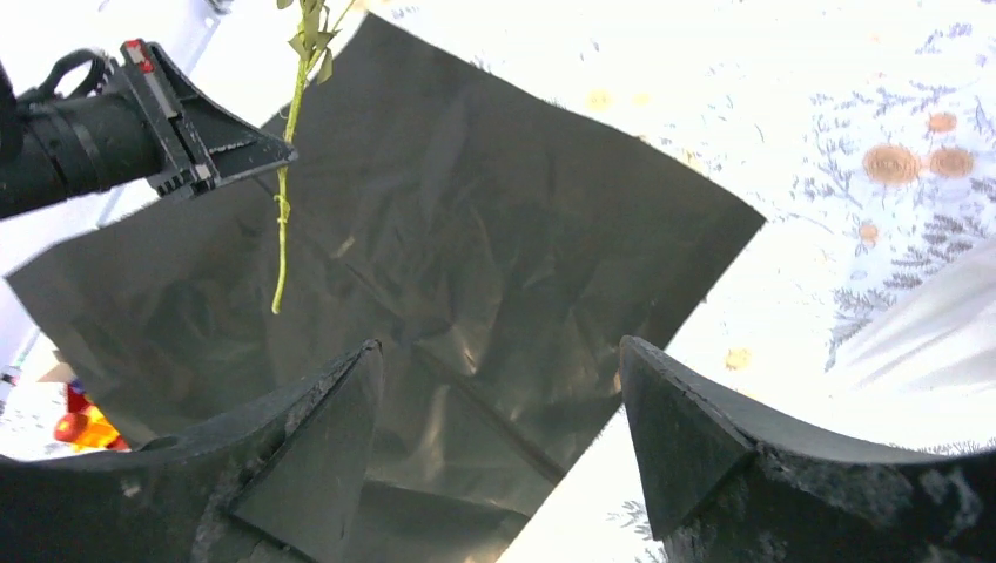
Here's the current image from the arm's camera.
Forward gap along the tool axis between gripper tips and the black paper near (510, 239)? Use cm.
Around 26.1 cm.
